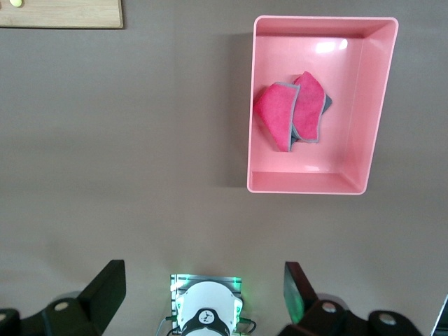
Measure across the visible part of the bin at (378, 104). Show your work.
Physical size ≈ 32.5 cm
Opposite edges: (320, 194), (324, 17)
Apparent size = √((324 - 320)² + (194 - 17)²) = 177 px
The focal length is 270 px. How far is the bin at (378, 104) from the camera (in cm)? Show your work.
Depth = focal length · physical size / apparent size = 270 · 32.5 / 177 = 49.6 cm
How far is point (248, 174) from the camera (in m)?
0.539
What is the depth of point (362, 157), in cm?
54.8
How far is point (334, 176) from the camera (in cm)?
62.6
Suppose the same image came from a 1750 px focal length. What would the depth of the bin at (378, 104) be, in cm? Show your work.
Depth = focal length · physical size / apparent size = 1750 · 32.5 / 177 = 321.3 cm
